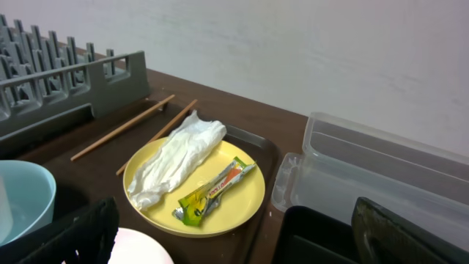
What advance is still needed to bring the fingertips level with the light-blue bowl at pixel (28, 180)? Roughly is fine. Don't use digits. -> five inches
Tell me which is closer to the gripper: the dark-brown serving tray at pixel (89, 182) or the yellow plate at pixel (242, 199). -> the yellow plate
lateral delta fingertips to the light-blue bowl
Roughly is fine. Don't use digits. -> eight inches to the left
